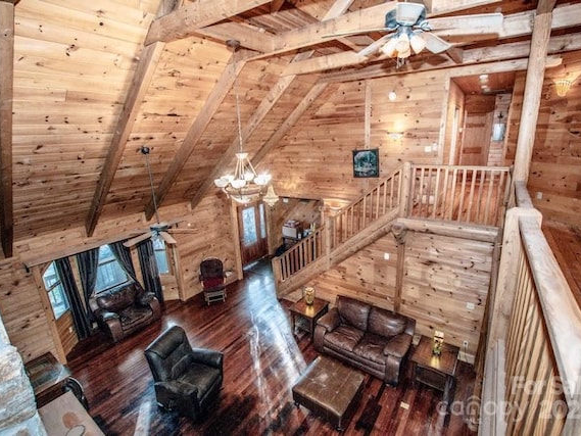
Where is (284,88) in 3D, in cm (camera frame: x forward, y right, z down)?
(528, -11, -233)

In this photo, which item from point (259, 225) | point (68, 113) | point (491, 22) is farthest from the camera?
point (259, 225)

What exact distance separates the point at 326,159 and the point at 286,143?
1.29m

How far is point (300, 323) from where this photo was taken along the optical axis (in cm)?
636

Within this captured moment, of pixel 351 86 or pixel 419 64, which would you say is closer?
pixel 419 64

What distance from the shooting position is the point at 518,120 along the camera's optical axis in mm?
5917

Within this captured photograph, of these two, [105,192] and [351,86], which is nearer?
[105,192]

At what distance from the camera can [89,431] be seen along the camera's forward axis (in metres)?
2.46

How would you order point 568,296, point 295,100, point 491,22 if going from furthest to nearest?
point 295,100
point 491,22
point 568,296

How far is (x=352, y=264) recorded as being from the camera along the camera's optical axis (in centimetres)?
650

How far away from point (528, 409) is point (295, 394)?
12.6 feet

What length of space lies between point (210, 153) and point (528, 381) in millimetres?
5906

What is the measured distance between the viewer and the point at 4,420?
1.44 meters

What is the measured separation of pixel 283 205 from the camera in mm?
11062

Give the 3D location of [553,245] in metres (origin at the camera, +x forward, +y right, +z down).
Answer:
(3.77, 3.38, 0.36)

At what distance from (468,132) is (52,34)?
11.8 meters

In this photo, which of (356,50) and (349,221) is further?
(349,221)

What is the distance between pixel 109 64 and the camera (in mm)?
3278

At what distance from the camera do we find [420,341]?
17.0ft

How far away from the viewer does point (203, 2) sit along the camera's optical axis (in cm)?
254

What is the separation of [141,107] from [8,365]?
3416 mm

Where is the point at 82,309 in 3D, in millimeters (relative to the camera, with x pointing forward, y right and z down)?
(6481, -4610, 2035)

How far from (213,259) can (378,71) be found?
5.96 m
